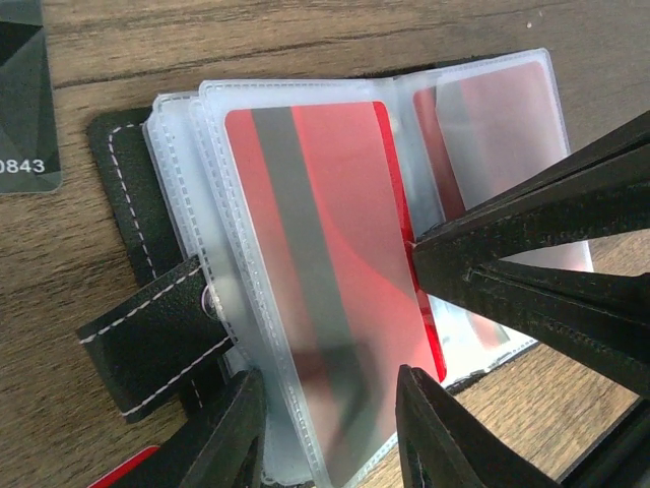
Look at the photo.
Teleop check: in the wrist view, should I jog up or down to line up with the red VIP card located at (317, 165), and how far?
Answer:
Up 49 millimeters
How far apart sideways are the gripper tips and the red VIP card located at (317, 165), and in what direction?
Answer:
Left 3 millimeters
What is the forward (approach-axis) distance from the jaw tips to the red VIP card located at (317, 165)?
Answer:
23 millimeters
